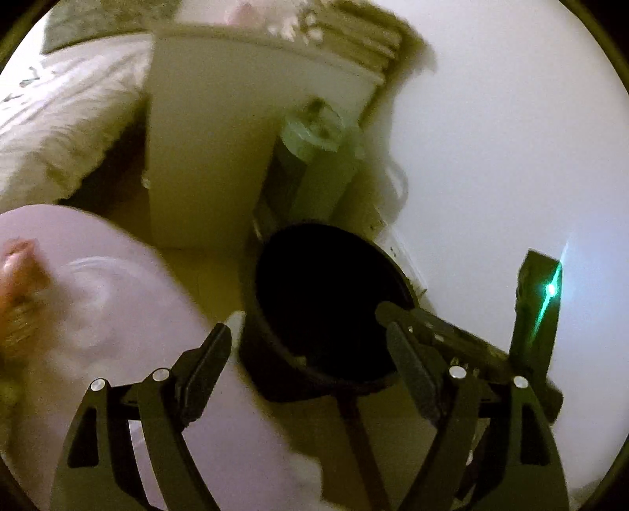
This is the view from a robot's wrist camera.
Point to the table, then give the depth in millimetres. (130, 315), 140 millimetres
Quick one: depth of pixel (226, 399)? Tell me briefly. The camera is 135 millimetres from pixel (226, 399).
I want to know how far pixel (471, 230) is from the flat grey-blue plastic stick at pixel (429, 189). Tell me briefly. I can't spot any flat grey-blue plastic stick.
